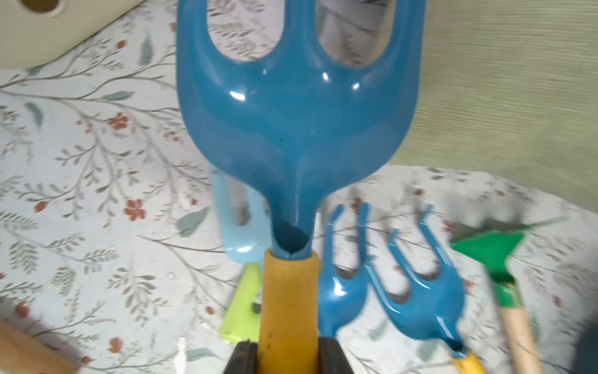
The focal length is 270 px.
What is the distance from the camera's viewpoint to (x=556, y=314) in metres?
0.231

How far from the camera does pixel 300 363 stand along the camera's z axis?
0.235 feet

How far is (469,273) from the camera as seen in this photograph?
23.2cm

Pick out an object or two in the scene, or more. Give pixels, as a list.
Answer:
- blue rake [297,121]

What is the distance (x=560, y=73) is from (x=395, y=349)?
0.200 m

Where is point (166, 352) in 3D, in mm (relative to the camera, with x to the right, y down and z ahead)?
(-106, 125, 208)

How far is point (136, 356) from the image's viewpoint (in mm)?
206

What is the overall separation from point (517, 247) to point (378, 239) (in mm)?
123

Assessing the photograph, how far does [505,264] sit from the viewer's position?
0.760 ft

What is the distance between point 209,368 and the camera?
0.681ft

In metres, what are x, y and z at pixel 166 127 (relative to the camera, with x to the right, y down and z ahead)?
(-0.116, -0.048, 0.236)

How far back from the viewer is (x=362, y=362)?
21.5 cm

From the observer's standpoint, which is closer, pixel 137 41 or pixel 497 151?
pixel 497 151

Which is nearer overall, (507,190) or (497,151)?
(497,151)

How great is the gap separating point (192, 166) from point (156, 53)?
103 millimetres

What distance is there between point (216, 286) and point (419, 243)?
0.175 m

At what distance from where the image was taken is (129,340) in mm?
208

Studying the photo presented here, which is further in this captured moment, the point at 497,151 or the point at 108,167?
the point at 108,167
